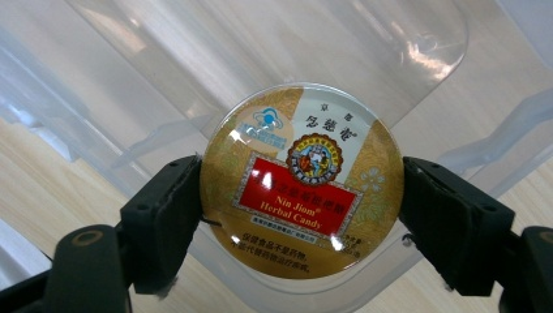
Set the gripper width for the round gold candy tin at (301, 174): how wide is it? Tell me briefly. For the round gold candy tin at (301, 174), the width is 6.4 cm.
